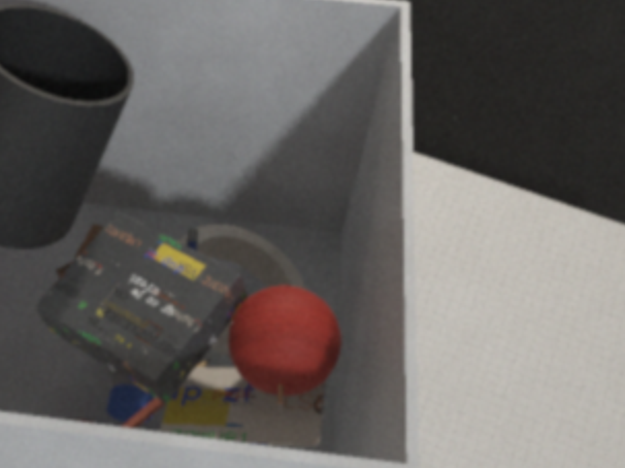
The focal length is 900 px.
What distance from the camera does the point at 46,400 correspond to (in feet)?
1.934

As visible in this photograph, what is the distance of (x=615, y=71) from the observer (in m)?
1.005

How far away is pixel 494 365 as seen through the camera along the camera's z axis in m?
0.661

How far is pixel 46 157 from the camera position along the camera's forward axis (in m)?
0.464

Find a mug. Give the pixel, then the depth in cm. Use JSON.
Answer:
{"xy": [21, 132], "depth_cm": 45.1}

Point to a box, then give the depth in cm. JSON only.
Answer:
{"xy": [143, 304], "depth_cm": 46.2}

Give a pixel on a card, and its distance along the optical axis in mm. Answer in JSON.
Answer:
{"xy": [242, 411], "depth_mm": 480}

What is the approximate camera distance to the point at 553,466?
24.36 inches
